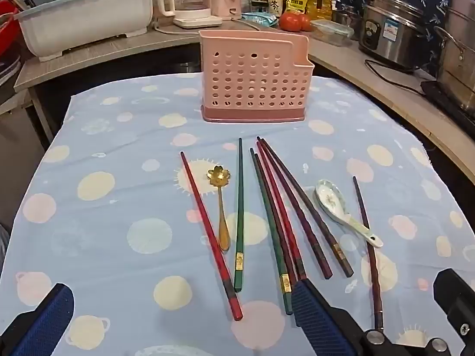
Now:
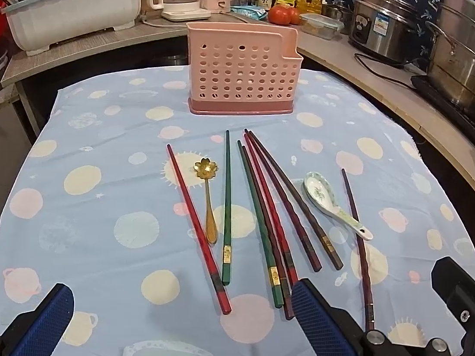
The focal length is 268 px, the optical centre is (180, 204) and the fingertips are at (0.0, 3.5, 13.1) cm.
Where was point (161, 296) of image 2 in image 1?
[171, 301]
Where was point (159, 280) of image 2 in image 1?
[171, 285]
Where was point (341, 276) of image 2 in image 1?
[351, 283]
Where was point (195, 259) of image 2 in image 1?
[208, 266]
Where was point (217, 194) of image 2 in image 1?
[230, 202]
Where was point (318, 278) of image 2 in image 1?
[328, 284]
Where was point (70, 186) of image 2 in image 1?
[84, 192]
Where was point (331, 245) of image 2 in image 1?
[342, 253]
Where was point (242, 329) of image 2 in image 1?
[253, 335]
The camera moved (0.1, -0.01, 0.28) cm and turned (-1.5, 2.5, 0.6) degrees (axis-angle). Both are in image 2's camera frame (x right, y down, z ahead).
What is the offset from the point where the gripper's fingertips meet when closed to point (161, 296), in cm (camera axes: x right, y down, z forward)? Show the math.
Same point in image 1: (171, 301)
Lens distortion: small
With the camera's turn undone = (171, 301) rotated by (1.5, -2.5, -0.6) degrees = (160, 294)
Parallax in y = 294 − 296 = -2 px, too small to triangulate
Estimated depth ≈ 23.2 cm
Right of the camera ≈ -1.7 cm
Down from the camera ≈ 8.3 cm
Offset = (right, down, depth) − fingertips = (-1.7, 8.3, 23.2) − (0.0, 3.5, 13.1) = (-1.7, 4.8, 10.1) cm
Between the fingers? no
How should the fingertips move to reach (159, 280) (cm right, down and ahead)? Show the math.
Same point in image 1: (171, 285)
Lens distortion: small
With the camera's turn undone = (171, 285) rotated by (1.5, -2.5, -0.6) degrees = (160, 278)
Parallax in y = 278 − 280 = -2 px, too small to triangulate
Estimated depth ≈ 24.3 cm
Right of the camera ≈ -1.9 cm
Down from the camera ≈ 7.1 cm
Offset = (right, down, depth) − fingertips = (-1.9, 7.1, 24.3) − (0.0, 3.5, 13.1) = (-1.9, 3.6, 11.2) cm
Between the fingers? no
